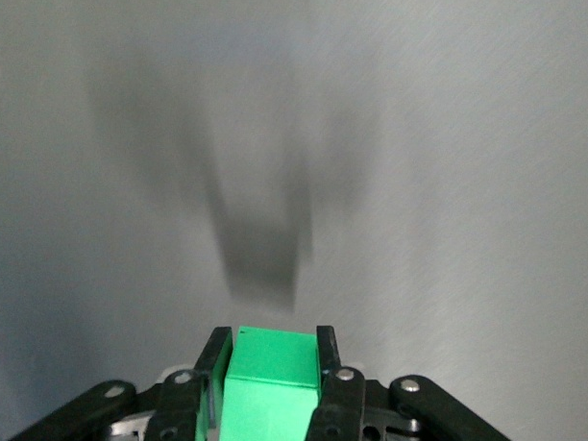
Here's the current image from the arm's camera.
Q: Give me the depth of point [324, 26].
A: 16.5 centimeters
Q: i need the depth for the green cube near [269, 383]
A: 13.0 centimeters
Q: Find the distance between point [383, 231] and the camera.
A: 18.9 centimeters
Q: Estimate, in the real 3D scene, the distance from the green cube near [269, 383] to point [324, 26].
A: 14.9 centimeters
